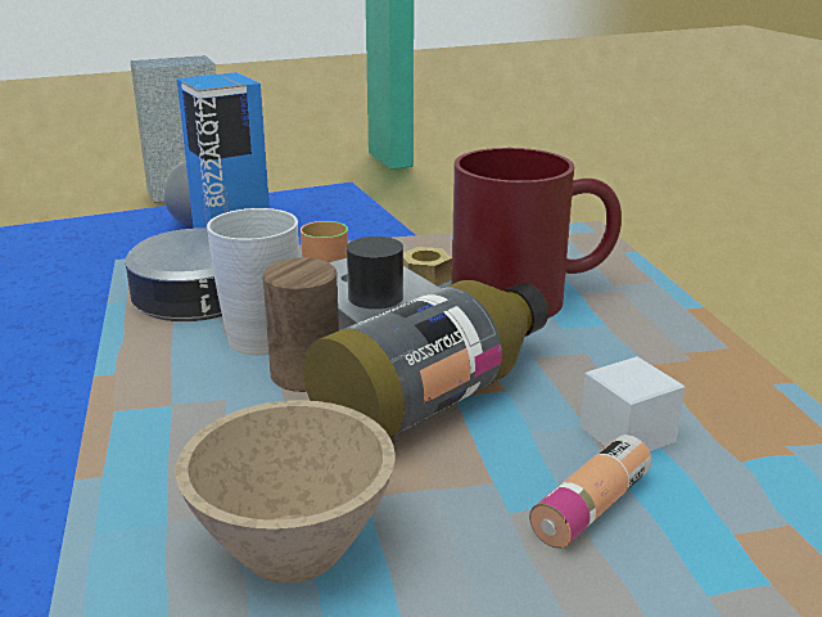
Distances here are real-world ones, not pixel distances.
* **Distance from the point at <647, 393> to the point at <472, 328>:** 93 millimetres
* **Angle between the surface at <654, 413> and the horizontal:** 90°
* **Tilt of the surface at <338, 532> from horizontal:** 68°
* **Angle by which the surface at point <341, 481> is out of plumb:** 29°
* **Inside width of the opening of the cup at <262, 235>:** 49 millimetres
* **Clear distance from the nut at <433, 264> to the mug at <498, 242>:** 11 millimetres
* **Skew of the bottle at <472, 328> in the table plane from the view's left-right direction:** 44°
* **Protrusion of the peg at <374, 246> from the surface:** 33 millimetres
